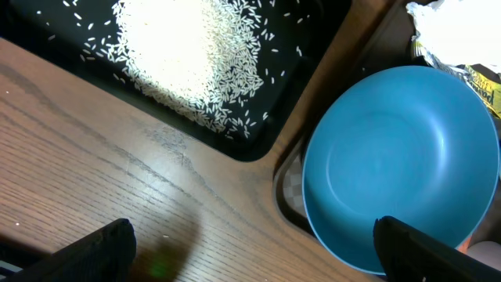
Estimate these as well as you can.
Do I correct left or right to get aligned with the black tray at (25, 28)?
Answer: left
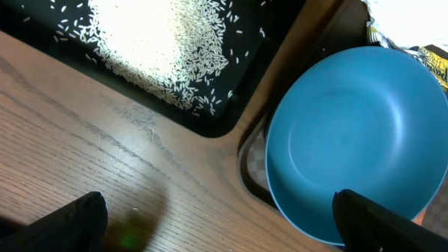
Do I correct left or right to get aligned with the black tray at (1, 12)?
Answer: left
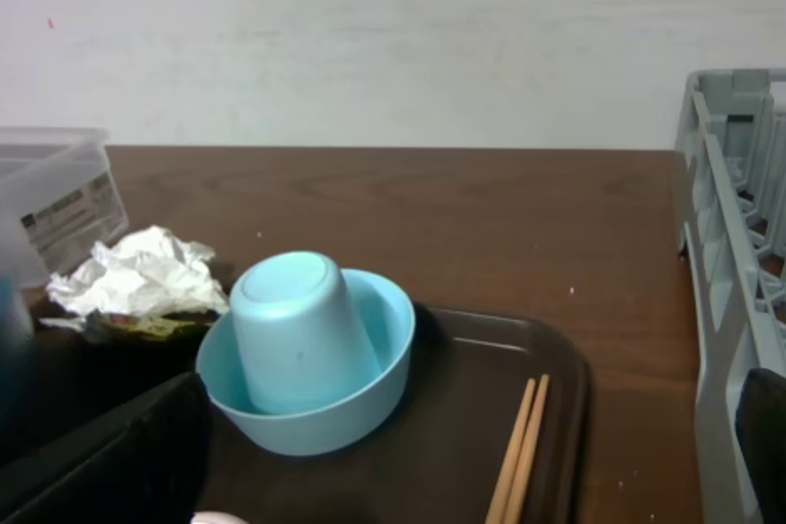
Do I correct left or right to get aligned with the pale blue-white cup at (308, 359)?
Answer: left
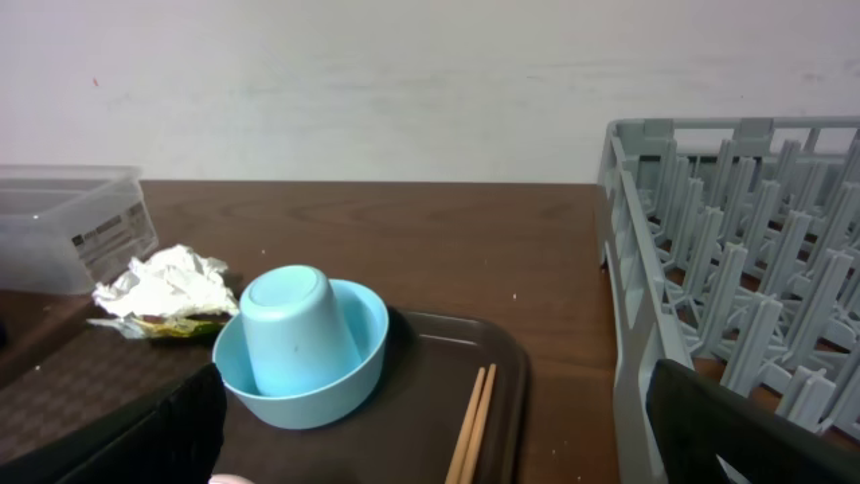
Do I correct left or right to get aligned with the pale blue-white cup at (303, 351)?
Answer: left
